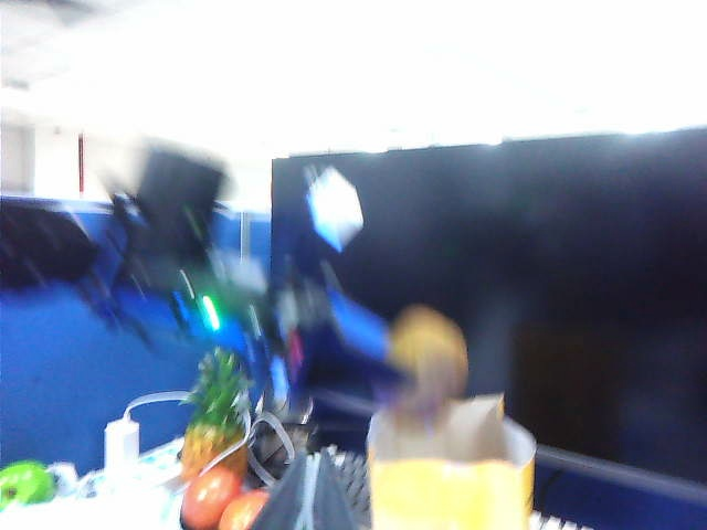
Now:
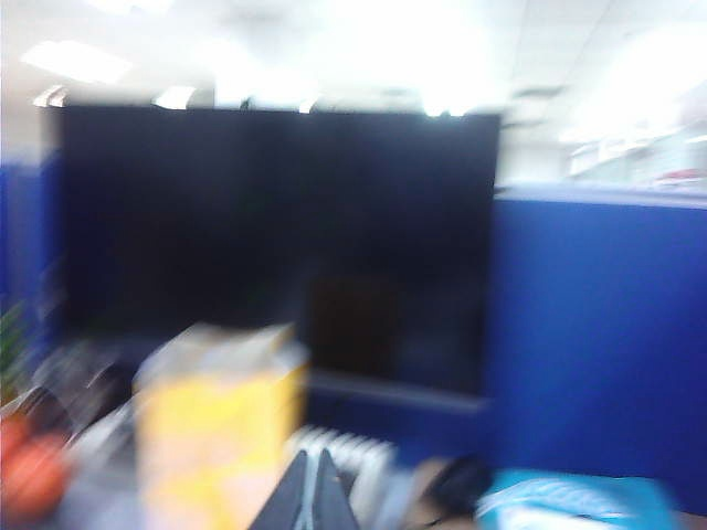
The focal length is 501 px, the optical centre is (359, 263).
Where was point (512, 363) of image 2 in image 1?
out of view
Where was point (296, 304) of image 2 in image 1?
[496, 357]
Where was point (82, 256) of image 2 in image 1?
hidden
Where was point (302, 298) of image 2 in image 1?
[502, 351]
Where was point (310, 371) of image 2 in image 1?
hidden
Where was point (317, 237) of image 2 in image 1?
[519, 284]
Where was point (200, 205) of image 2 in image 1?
[392, 254]
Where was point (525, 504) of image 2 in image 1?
out of view
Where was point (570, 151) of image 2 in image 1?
out of view
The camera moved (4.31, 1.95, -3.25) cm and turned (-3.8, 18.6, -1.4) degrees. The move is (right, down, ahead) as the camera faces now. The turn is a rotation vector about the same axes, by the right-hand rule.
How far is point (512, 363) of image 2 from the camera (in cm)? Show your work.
Same point in image 1: out of view, so can't triangulate
Depth ≈ 70.5 cm
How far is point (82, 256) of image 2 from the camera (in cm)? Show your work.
Same point in image 1: hidden, so can't triangulate
Depth ≈ 73.0 cm
